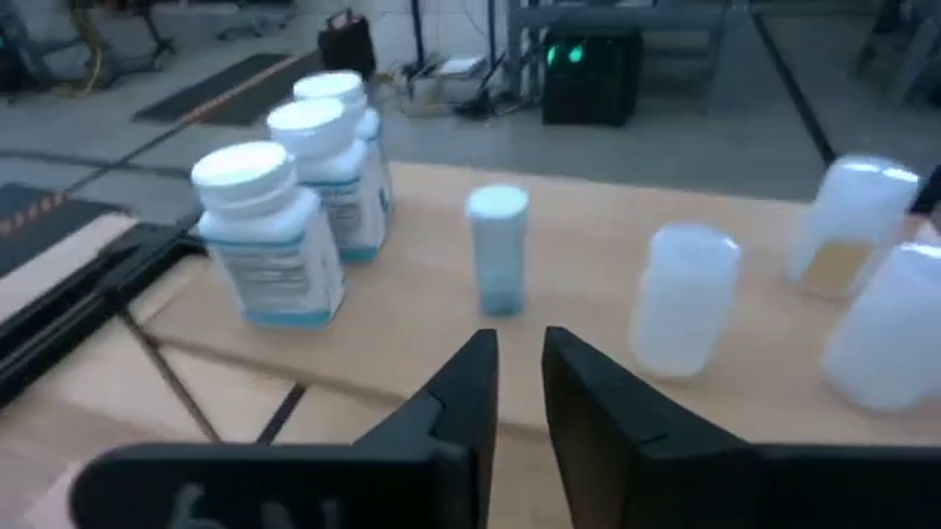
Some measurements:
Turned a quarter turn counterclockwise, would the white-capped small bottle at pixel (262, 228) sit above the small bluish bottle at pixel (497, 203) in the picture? no
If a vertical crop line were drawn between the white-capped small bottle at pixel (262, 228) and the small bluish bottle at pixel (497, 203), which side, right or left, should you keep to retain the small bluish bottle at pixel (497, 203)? right
